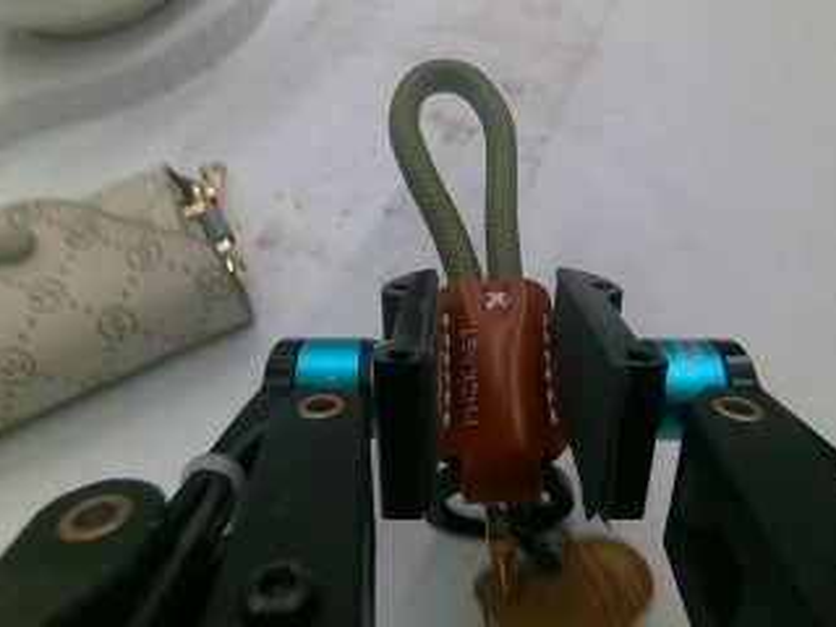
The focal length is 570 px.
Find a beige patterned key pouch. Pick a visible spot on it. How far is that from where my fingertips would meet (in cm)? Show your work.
Where the fingertips would meet: at (495, 351), depth ≈ 11.4 cm
Beige patterned key pouch: at (71, 291), depth ≈ 13.9 cm
Forward = object depth - fingertip depth = 13.9 - 11.4 = 2.5 cm
Right of the fingertips ≈ -10.2 cm
Down from the fingertips ≈ -1.3 cm
Distance = √(forward² + right² + down²) = √(2.5² + (-10.2)² + (-1.3)²) = 10.6 cm
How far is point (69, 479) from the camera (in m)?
0.142
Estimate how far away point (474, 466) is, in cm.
9.5
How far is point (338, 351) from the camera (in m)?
0.090
